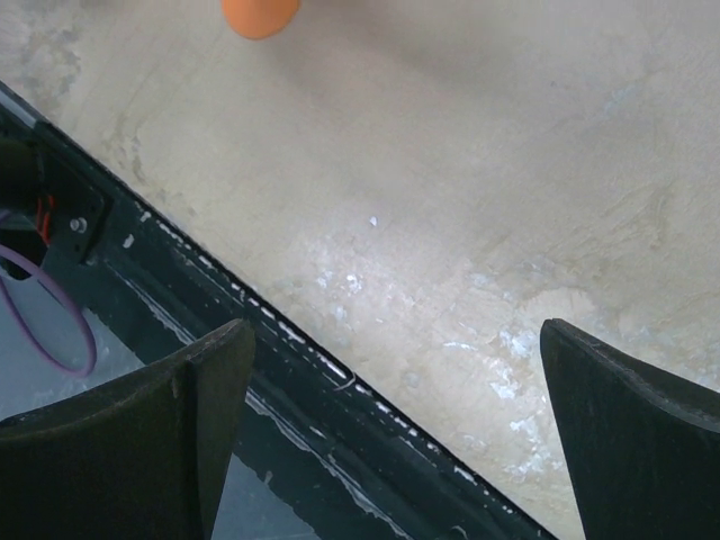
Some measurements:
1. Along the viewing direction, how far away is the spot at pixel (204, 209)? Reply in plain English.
The range from the camera to the spot at pixel (204, 209) is 40.1cm.
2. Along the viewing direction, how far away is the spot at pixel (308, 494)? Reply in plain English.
The range from the camera to the spot at pixel (308, 494) is 35.3cm.
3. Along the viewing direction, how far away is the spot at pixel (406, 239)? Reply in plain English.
The range from the camera to the spot at pixel (406, 239) is 32.2cm.
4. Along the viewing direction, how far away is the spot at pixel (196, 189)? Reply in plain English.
The range from the camera to the spot at pixel (196, 189) is 40.4cm.
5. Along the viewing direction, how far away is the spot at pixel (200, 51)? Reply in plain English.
The range from the camera to the spot at pixel (200, 51) is 39.7cm.
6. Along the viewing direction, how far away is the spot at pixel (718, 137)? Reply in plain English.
The range from the camera to the spot at pixel (718, 137) is 23.9cm.
